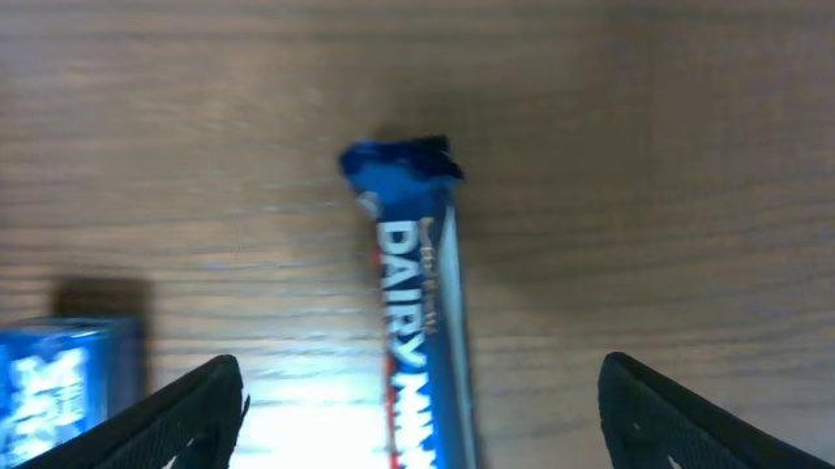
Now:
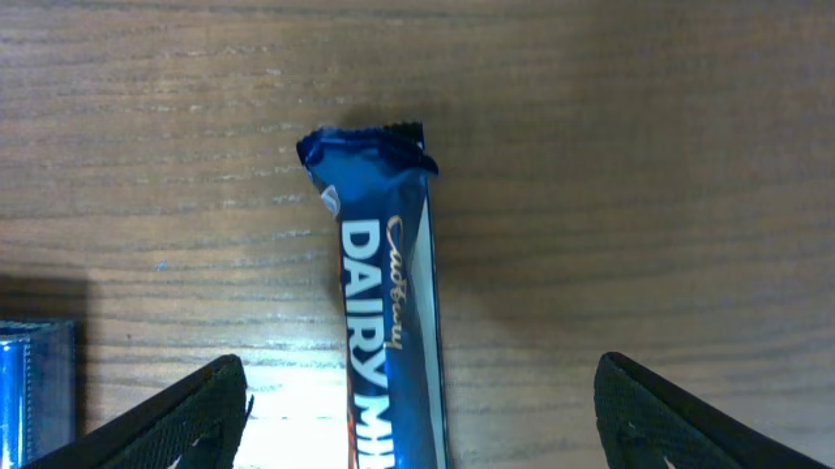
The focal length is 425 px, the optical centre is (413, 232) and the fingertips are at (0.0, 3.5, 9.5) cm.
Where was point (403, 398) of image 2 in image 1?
[437, 377]
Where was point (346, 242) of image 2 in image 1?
[383, 240]
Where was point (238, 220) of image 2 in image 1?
[281, 224]
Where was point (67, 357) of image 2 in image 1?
[130, 351]
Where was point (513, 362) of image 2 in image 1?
[531, 348]
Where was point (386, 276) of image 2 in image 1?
[422, 269]
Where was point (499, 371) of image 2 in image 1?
[519, 356]
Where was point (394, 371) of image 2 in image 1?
[430, 353]
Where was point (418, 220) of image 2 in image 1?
[442, 220]
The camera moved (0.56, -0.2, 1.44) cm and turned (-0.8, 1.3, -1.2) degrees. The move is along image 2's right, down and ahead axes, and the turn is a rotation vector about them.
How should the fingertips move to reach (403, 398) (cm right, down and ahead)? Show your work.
Same point in image 1: (437, 377)
Lens distortion: small
Without the rotation = (437, 377) rotated by (0.8, -1.3, 1.2) degrees = (424, 371)
Disparity in y = 371 - 398 = -27 px
Pixels from centre = 371 - 232 = 139 px
Depth = (focal length * move down - pixels from centre * move ahead) / disparity = (425 * (-0.2) - 139 * 1.44) / (-27) = (-85 - 200.16) / (-27) = -285.16 / (-27) = 10.6 cm
Right of the camera = (x - centre x) * depth / focal length = (403 - 413) * 10.6 / 425 = -0.2 cm
Down from the camera = (y - centre y) * depth / focal length = (398 - 232) * 10.6 / 425 = 4.1 cm
From the fingertips = (right, down, depth) - fingertips = (-0.2, 4.1, 10.6) - (0.0, 3.5, 9.5) = (-0.2, 0.6, 1.1) cm
Is that point where the fingertips would close? maybe
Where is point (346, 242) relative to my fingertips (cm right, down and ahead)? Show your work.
Same point in image 1: (383, 240)
Lens distortion: small
Without the rotation = (383, 240) rotated by (0.8, -1.3, 1.2) degrees = (373, 233)
Disparity in x = 373 - 346 = 27 px
Pixels from centre = 373 - 413 = -40 px
Depth = (focal length * move right - pixels from centre * move ahead) / disparity = (425 * 0.56 - (-40) * 1.44) / 27 = (238 - (-57.6)) / 27 = 295.6 / 27 = 10.9 cm
Right of the camera = (x - centre x) * depth / focal length = (346 - 413) * 10.9 / 425 = -1.7 cm
Down from the camera = (y - centre y) * depth / focal length = (242 - 232) * 10.9 / 425 = 0.3 cm
From the fingertips = (right, down, depth) - fingertips = (-1.7, 0.3, 10.9) - (0.0, 3.5, 9.5) = (-1.7, -3.2, 1.4) cm
Is that point where the fingertips would close? no
